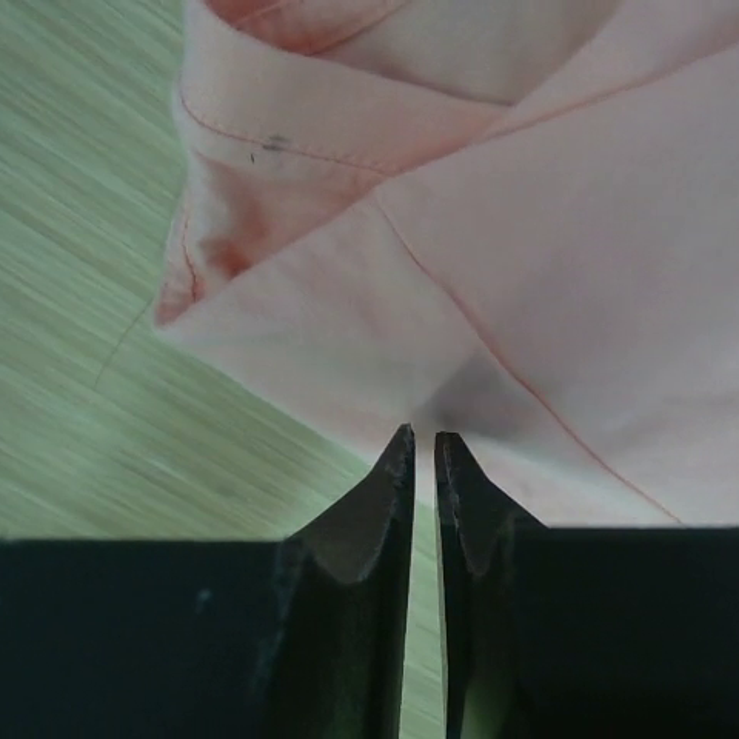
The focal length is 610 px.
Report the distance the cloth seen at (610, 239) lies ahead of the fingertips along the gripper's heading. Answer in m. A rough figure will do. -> 0.02 m
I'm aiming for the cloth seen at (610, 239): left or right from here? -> right
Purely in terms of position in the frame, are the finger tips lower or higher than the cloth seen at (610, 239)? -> lower
